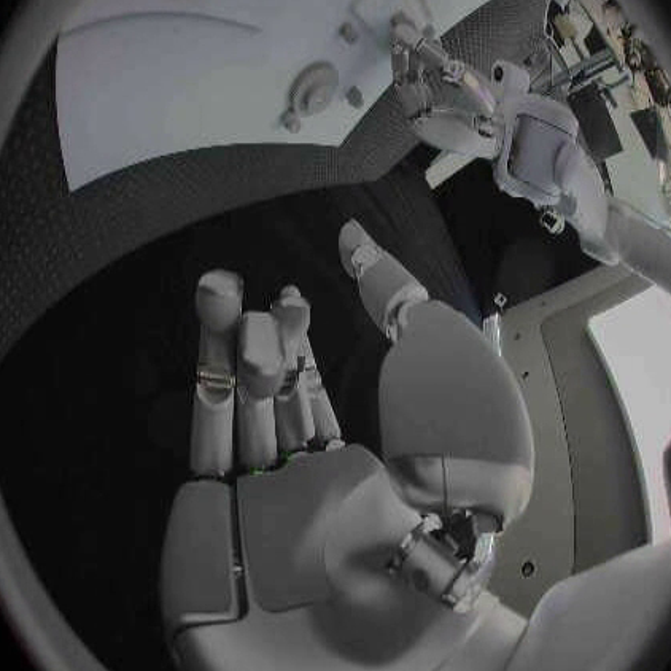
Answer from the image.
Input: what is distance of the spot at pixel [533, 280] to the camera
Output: 1.938 m
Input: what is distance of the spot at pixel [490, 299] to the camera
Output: 2.258 m
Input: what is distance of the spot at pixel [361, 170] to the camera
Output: 0.534 m
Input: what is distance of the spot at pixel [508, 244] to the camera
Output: 1.965 m
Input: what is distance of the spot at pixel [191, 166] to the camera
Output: 0.175 m
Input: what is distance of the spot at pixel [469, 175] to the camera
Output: 1.902 m
